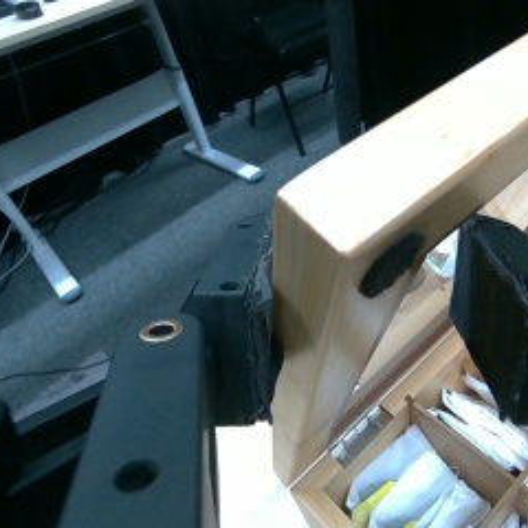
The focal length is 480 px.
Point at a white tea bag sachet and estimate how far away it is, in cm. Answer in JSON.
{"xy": [410, 445], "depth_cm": 26.8}
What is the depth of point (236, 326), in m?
0.080
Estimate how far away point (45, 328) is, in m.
1.456
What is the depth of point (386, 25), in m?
1.244
